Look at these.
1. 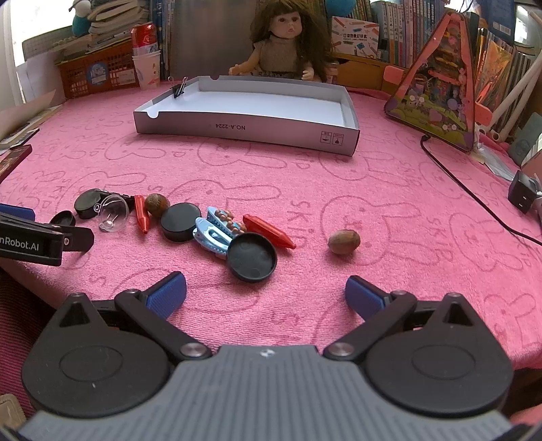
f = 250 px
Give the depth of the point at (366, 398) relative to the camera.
3.9 cm
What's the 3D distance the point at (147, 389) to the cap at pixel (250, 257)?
12.8 cm
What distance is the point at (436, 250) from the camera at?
18.3 cm
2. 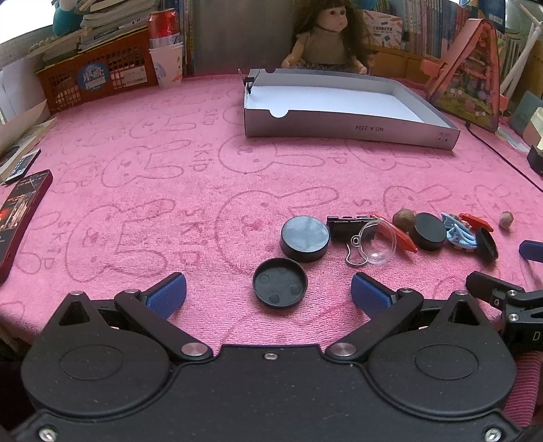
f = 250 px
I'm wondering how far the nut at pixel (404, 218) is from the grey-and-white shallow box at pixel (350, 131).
14.7 cm
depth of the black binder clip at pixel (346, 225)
17.4 cm
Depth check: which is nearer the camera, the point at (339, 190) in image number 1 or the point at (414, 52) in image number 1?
The point at (339, 190) in image number 1
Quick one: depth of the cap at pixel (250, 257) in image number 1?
16.6 cm
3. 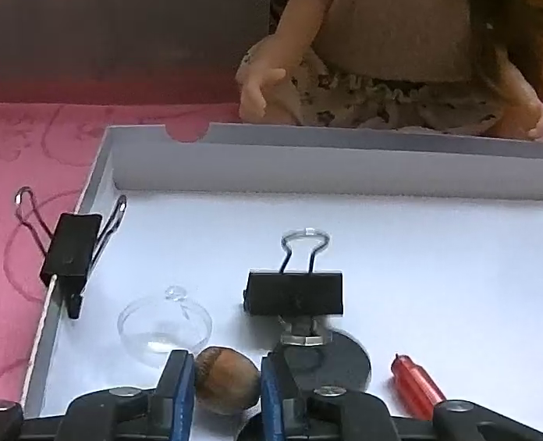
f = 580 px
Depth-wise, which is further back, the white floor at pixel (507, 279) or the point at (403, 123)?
The point at (403, 123)
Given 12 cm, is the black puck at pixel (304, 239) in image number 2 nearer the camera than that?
No
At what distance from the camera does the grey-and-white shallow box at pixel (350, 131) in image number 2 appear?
28.2 cm
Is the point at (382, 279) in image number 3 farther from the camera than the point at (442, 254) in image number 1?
Yes
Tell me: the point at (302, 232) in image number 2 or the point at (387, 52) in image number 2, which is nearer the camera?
The point at (302, 232) in image number 2
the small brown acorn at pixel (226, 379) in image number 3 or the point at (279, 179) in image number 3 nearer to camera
The small brown acorn at pixel (226, 379) in image number 3
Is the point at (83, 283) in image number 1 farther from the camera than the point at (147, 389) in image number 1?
Yes
